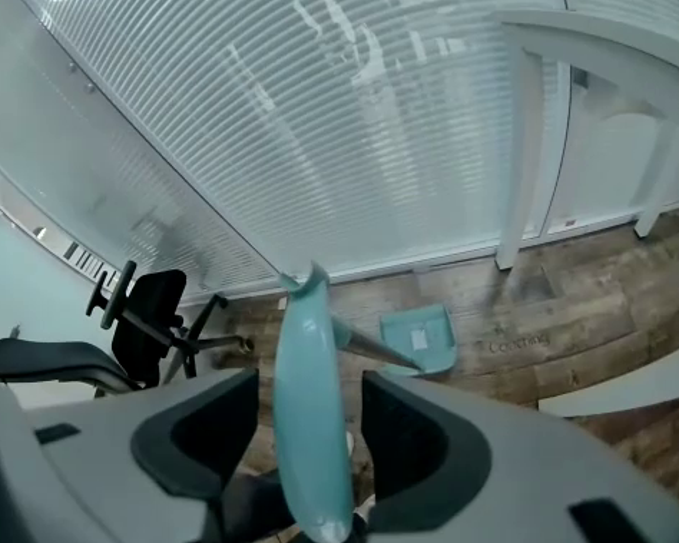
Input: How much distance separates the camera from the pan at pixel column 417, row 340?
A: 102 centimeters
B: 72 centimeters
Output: B: 72 centimeters
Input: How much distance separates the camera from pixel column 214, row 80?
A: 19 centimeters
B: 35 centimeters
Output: B: 35 centimeters
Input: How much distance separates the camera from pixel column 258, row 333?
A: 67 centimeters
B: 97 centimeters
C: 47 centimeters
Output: B: 97 centimeters
